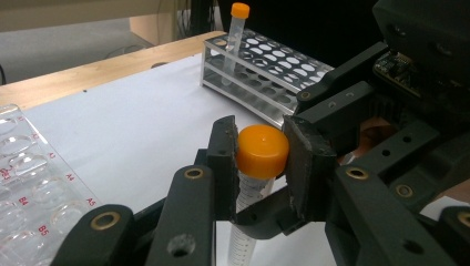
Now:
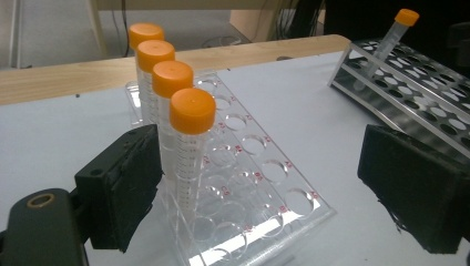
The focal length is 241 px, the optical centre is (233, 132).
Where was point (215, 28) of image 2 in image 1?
[115, 39]
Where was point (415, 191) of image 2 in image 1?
on the gripper
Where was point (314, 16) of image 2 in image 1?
[210, 13]
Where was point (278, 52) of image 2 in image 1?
[154, 59]
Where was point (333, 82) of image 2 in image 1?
[203, 81]
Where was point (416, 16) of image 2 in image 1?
[247, 8]
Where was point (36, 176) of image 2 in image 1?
out of view
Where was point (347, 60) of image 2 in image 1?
[210, 58]
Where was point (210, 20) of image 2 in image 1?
[107, 31]
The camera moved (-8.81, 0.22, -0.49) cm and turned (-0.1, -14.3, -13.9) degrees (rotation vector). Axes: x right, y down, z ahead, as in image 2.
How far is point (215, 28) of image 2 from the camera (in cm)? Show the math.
Match in image 1: (115, 39)
Lens distortion: small
Corrected for the turn = (115, 39) rotated by (0.1, 14.3, 13.9) degrees = (205, 28)
Disparity in x = 205 − 215 = -10 px
Pixels from centre = 205 − 233 = -28 px
Depth = (focal length × move right − pixels from centre × move ahead) ÷ disparity = (241 × (-8.81) − (-28) × (-0.49)) ÷ (-10) = (-2123.21 − 13.72) ÷ (-10) = -2136.93 ÷ (-10) = 213.7 cm
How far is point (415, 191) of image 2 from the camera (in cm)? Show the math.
Match in image 1: it moves with the camera, so can't triangulate
Depth by eye ≈ 7.4 cm
